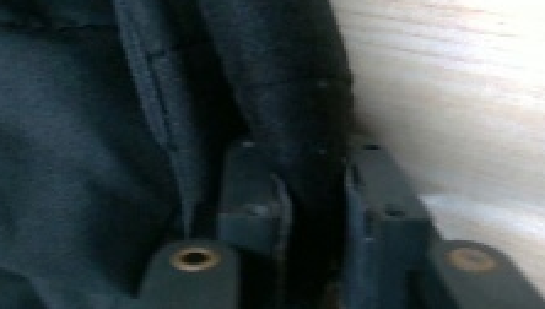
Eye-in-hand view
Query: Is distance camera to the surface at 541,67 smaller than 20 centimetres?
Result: yes
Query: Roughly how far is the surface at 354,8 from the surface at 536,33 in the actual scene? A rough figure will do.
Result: 4 centimetres
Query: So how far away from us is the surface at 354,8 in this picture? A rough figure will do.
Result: 12 centimetres
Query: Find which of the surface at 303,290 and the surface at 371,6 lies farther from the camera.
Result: the surface at 371,6
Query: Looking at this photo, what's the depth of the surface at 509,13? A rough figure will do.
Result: 11 centimetres
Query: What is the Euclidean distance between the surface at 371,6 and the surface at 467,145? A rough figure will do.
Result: 4 centimetres
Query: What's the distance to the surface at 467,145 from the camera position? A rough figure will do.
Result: 12 centimetres
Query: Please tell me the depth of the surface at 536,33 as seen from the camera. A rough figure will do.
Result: 11 centimetres
